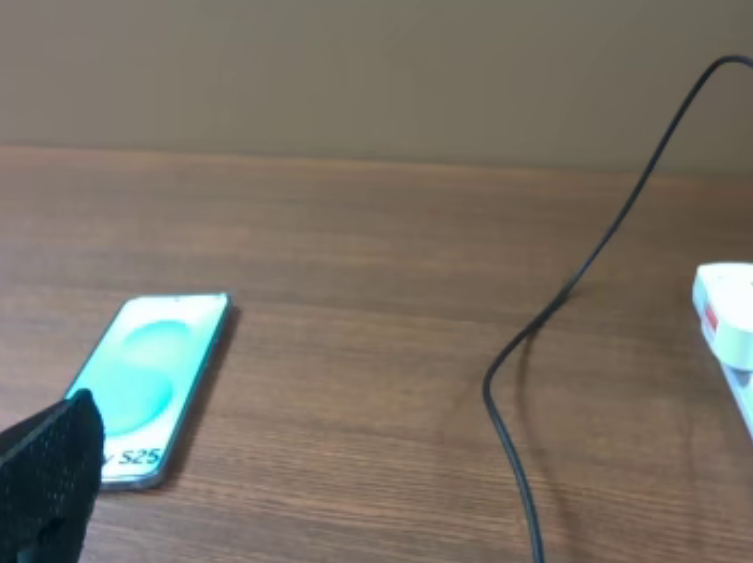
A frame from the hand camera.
the phone at (149, 356) distance (gripper tips) ... 34 cm
